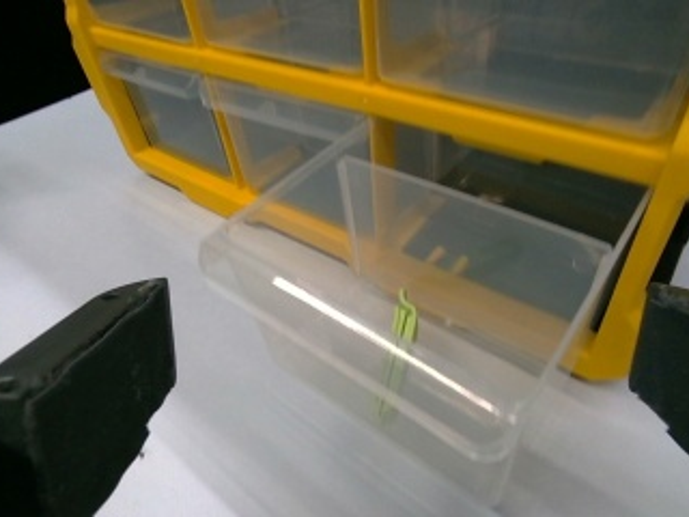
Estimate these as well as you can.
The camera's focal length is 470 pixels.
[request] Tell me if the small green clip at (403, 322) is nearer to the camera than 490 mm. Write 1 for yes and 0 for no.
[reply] 1
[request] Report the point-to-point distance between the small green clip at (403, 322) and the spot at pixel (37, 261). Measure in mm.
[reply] Somewhere around 274 mm.
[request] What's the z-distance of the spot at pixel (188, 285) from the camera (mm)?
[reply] Looks like 300 mm.
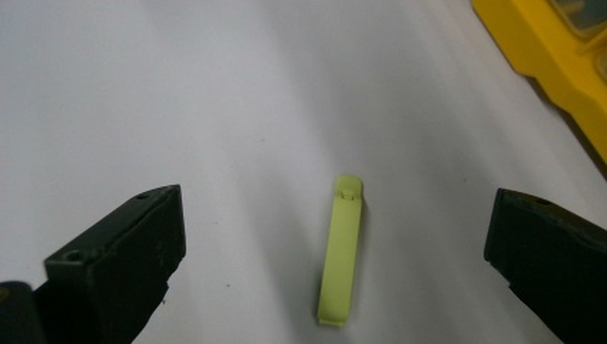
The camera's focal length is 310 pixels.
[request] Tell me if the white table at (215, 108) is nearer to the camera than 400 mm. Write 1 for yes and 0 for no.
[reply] 1
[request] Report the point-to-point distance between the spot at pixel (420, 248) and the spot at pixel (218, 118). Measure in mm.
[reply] Somewhere around 122 mm.
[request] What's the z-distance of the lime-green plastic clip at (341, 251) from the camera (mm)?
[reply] Looks like 136 mm.
